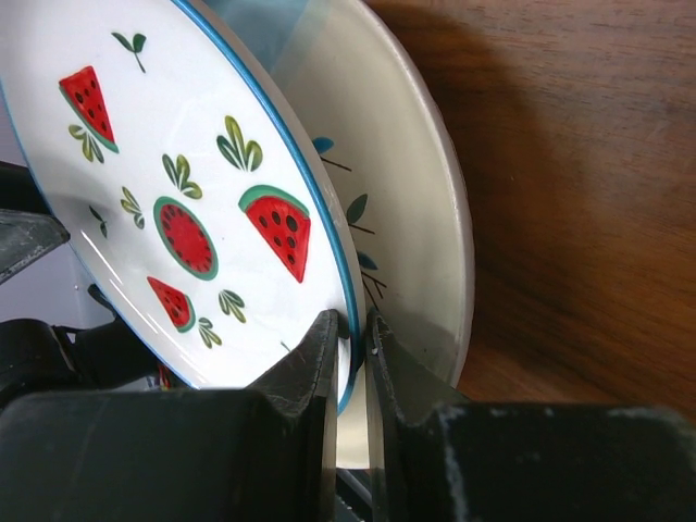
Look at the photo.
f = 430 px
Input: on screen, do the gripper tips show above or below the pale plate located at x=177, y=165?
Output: In the picture, the gripper tips are below the pale plate located at x=177, y=165.
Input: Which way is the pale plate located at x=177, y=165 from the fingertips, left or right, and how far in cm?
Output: Estimate: 6.4 centimeters to the left.
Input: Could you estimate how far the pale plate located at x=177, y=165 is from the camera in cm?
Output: That's 15.7 centimeters.
